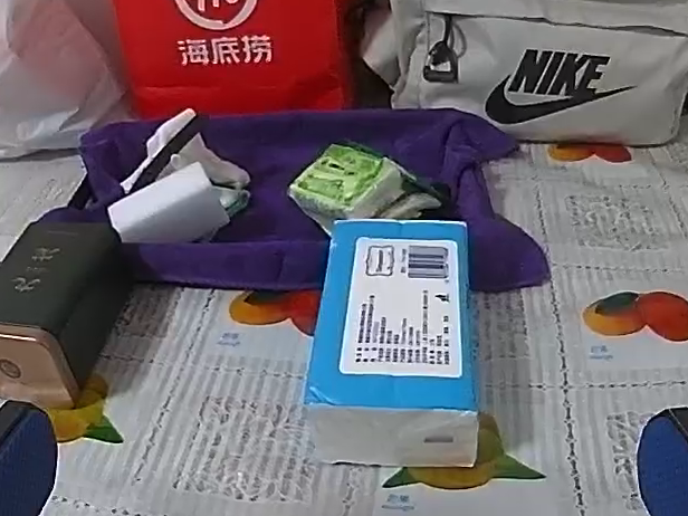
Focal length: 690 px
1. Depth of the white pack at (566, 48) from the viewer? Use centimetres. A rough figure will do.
Depth: 60 centimetres.
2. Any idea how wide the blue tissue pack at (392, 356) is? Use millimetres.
Maybe 89 millimetres.
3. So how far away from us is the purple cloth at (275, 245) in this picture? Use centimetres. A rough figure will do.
48 centimetres, roughly.
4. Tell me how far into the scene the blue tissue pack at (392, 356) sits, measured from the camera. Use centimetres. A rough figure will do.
Its depth is about 36 centimetres.
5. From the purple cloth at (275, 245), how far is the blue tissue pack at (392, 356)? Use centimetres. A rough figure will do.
Close to 15 centimetres.
